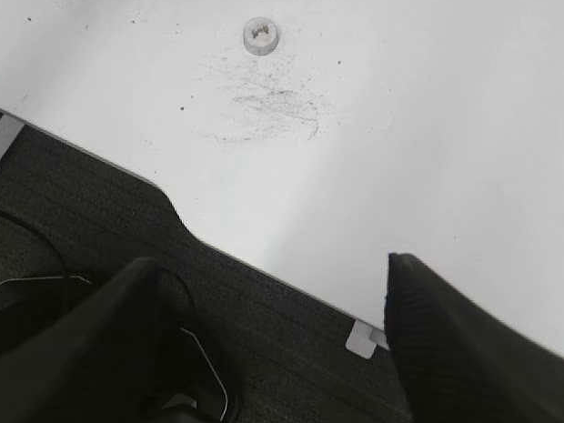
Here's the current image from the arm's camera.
Guess how far the surface at (297, 173) is from the lens. Report lengths in mm.
=> about 351mm
What's the distance to the surface at (221, 68) from the camera position? Report lengths in mm.
=> about 372mm
Which one's nearer, the surface at (312, 329) or the surface at (529, 333)?
=> the surface at (529, 333)
What is the depth value of the surface at (42, 90)? Report lengths in mm.
=> about 362mm
